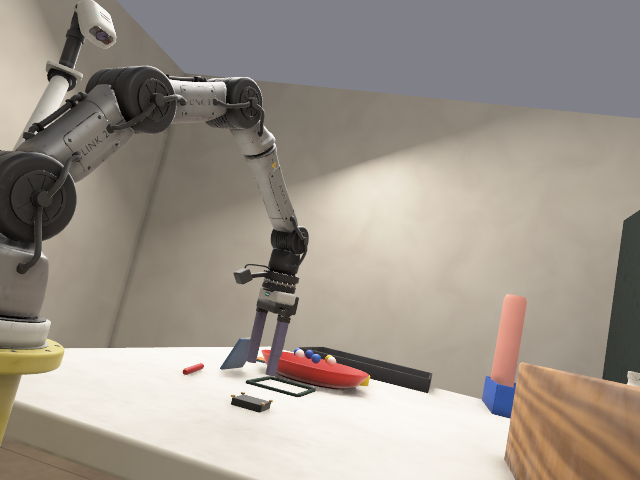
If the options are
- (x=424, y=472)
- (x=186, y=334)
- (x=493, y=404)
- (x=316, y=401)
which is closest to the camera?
(x=424, y=472)

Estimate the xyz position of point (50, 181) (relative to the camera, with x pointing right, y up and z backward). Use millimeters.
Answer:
(-267, 58, -502)

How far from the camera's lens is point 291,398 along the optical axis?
115.6cm

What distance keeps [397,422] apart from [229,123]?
778mm

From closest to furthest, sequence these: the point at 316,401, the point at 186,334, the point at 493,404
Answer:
1. the point at 316,401
2. the point at 493,404
3. the point at 186,334

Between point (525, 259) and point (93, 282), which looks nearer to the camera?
point (525, 259)

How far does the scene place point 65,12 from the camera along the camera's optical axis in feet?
9.766

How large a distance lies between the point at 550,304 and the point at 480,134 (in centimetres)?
125.1

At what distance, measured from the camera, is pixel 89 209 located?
3452 mm

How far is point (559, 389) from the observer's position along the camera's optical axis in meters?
0.669

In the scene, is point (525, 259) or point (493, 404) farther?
point (525, 259)

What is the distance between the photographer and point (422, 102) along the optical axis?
371.3 cm

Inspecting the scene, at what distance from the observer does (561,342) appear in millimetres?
3185

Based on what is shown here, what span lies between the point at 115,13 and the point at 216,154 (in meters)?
1.186

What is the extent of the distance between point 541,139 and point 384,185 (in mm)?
1108

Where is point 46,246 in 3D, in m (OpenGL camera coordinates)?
(-1.704, -0.041, -3.150)

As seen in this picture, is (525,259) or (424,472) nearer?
(424,472)

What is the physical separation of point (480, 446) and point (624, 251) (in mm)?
2406

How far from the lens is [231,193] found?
12.876 ft

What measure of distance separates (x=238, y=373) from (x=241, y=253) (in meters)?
2.489

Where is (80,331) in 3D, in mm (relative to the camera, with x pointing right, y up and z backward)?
(-1696, -648, -3580)

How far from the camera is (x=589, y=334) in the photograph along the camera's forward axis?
3.157 m

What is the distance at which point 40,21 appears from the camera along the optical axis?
9.271ft
